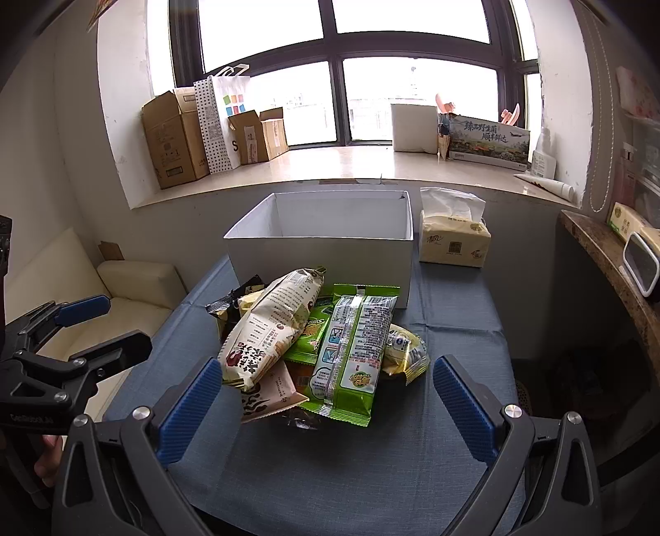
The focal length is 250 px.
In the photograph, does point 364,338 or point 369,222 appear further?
point 369,222

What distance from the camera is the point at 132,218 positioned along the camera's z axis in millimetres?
765

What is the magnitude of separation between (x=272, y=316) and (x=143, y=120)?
1056 mm

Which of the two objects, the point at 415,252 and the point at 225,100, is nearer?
the point at 415,252

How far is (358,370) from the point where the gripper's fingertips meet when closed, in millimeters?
116

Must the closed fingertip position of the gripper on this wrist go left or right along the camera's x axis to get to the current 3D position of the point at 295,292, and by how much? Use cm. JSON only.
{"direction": "left", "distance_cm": 3.5}

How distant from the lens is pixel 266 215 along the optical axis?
506 mm

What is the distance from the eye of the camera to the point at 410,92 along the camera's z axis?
0.774 metres

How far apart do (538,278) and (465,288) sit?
0.377m

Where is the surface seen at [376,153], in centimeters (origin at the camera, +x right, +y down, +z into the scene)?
(17.3, -44.7, 76.4)

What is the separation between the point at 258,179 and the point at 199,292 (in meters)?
0.347

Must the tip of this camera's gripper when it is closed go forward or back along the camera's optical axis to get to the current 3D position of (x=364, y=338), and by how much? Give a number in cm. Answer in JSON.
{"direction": "forward", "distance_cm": 12.0}

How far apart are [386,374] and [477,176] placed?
571 mm

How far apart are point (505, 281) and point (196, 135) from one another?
1133mm

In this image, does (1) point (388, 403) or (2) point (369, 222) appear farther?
(2) point (369, 222)

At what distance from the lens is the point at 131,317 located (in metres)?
0.847

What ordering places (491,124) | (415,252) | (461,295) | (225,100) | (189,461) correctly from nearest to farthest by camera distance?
(189,461) → (461,295) → (415,252) → (491,124) → (225,100)

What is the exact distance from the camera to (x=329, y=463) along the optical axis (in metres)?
0.217

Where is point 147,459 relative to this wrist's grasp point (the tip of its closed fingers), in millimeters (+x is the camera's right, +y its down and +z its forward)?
(-50, 11, -85)

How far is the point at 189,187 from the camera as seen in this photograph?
74.1 centimetres

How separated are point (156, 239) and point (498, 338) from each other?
105.6cm

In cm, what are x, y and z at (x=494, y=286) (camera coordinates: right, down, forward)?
(46.5, 0.2, 58.4)

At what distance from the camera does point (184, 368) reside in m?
0.329

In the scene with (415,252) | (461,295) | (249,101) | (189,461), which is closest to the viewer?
(189,461)

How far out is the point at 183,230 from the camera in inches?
29.06

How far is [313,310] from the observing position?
11.74 inches

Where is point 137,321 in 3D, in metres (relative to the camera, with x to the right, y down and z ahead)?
(-0.769, 0.148, 0.822)
